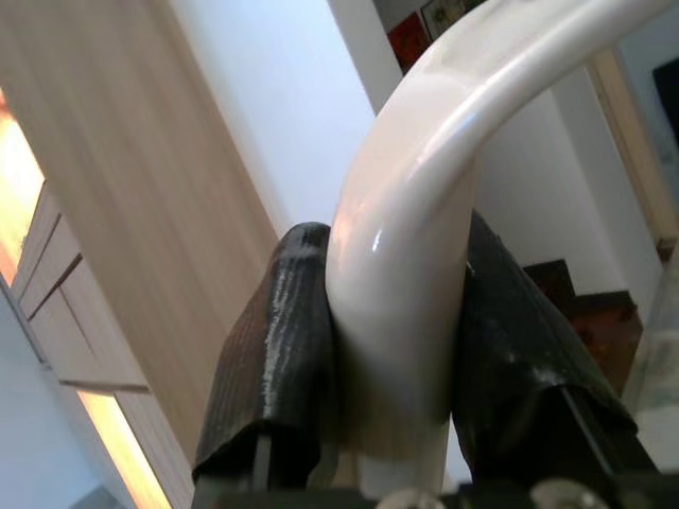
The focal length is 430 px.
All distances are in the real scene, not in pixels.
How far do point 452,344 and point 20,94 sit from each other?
981mm

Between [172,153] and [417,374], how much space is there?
94.6 cm

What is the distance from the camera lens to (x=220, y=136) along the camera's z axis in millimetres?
974

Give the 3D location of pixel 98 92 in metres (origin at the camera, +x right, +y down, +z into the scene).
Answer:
(-0.479, -0.303, 0.839)

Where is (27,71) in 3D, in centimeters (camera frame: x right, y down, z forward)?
(-57.9, -32.2, 78.7)

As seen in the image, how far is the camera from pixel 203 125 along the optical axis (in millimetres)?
948

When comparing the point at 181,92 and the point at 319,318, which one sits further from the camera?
the point at 181,92

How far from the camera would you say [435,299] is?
0.187 ft

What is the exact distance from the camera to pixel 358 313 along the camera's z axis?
0.201ft

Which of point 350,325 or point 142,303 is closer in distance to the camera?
point 350,325

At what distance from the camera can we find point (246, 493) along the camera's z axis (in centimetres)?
7.6

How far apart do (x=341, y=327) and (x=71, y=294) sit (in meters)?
1.10

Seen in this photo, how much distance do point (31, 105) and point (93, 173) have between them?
15.6 centimetres

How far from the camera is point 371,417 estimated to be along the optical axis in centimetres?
6.7

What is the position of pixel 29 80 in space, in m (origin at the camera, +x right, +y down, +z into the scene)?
(-0.575, -0.307, 0.786)

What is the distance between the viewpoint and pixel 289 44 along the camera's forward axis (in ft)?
2.76

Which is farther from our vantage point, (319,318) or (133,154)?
(133,154)

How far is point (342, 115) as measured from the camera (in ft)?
2.72

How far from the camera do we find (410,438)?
69mm

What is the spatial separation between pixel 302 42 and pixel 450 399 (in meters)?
0.88

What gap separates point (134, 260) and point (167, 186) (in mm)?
169
